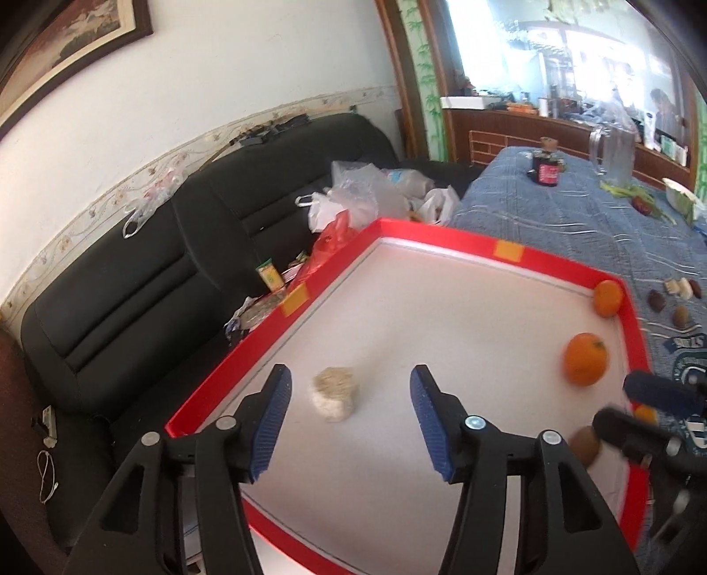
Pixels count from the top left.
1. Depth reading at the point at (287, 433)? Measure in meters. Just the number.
0.141
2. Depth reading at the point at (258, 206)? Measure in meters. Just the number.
0.867
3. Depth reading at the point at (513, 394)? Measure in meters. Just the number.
0.136
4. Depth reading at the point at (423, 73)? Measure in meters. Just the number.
1.053
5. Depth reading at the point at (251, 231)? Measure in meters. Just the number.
0.860
